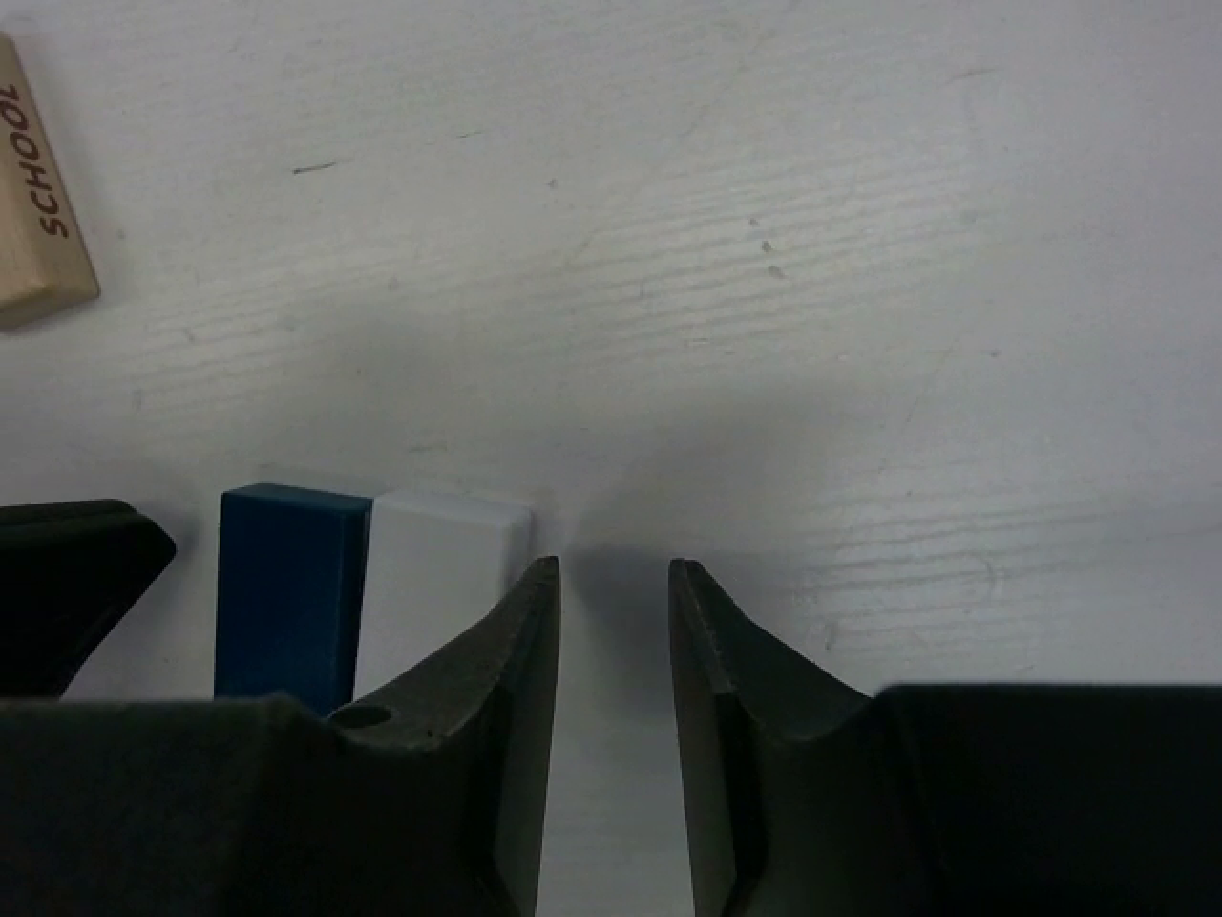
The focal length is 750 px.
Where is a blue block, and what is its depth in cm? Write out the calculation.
Location: (294, 543)
Edge pixels: (218, 590), (360, 605)
Apparent size = sqrt((360 - 218)^2 + (605 - 590)^2) = 143 px
Actual size ≈ 3.0 cm
Depth = focal length * actual size / apparent size = 750 * 3.0 / 143 = 15.7 cm
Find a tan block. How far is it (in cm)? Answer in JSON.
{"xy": [48, 277], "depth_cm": 15.1}
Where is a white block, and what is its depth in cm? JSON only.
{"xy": [447, 554], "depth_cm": 14.7}
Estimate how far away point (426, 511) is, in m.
0.147
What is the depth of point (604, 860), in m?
0.164
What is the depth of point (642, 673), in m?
0.157
